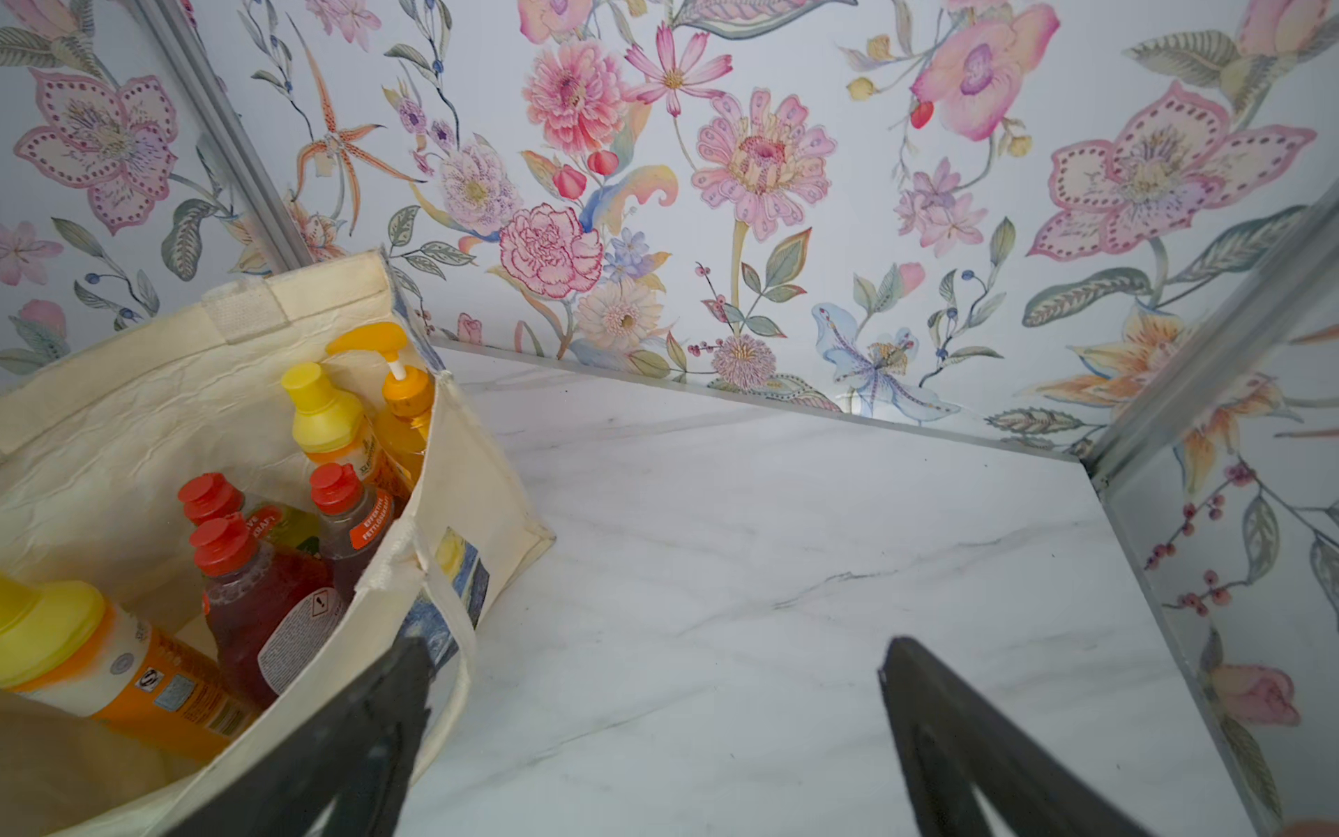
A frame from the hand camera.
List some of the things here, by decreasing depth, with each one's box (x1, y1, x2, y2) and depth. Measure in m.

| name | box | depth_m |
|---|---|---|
| yellow pump bottle | [326, 322, 435, 486] | 0.380 |
| yellow pump bottle | [280, 362, 412, 511] | 0.363 |
| orange bottle yellow cap | [280, 362, 365, 453] | 0.362 |
| green bottle red cap | [177, 472, 243, 527] | 0.325 |
| dark red bottle | [190, 513, 345, 708] | 0.317 |
| beige fabric bag | [0, 252, 554, 837] | 0.300 |

